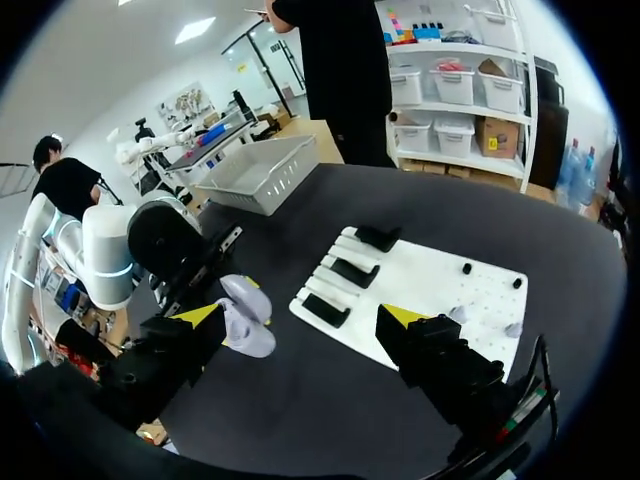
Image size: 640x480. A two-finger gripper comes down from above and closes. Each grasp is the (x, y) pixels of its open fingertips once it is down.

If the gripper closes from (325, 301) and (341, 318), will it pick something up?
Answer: No

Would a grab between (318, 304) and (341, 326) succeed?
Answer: No

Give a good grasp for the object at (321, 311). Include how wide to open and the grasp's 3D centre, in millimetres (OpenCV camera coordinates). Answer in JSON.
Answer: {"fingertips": [[319, 330], [338, 300]], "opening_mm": 43, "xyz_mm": [26, 99, 240]}

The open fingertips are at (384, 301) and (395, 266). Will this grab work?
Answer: No

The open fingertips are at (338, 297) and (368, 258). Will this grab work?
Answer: Yes

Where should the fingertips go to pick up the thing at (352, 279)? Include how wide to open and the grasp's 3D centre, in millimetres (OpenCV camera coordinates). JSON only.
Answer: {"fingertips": [[348, 291], [363, 264]], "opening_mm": 42, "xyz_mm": [62, 56, 260]}

